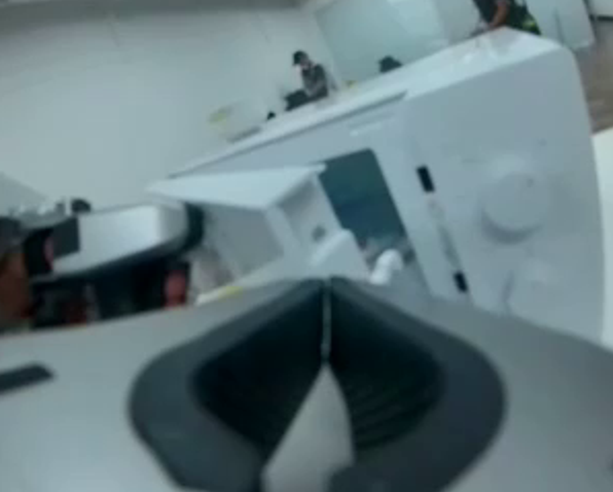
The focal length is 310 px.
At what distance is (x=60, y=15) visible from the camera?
6.902 feet

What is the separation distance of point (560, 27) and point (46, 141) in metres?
6.70

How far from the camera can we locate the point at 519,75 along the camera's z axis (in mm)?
125

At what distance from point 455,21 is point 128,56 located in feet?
15.85

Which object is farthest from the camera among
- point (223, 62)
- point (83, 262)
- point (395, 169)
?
point (223, 62)

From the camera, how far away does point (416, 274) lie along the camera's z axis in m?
0.38

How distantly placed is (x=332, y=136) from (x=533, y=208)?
157 mm

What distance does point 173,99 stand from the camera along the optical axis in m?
3.15

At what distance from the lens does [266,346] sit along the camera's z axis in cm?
9.2

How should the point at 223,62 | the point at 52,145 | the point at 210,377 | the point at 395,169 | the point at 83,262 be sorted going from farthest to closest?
the point at 223,62 → the point at 52,145 → the point at 395,169 → the point at 83,262 → the point at 210,377

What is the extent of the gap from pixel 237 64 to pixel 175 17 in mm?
1070

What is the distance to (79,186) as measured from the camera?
2546 mm

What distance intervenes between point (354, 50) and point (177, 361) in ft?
19.92

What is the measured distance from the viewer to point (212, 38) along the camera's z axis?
3439 millimetres

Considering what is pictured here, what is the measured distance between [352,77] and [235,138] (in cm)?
580.9

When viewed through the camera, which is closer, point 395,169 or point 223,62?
point 395,169

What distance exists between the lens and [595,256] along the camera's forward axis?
0.16m

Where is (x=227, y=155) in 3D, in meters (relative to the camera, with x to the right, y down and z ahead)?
(-0.087, -0.093, 0.320)

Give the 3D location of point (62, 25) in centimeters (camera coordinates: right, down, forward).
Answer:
(-258.1, -196.6, 215.0)

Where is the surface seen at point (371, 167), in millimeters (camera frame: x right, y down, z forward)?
(110, -128, 508)

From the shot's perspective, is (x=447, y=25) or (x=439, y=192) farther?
(x=447, y=25)

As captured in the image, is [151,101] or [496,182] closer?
[496,182]

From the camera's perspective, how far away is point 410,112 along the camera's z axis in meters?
0.17
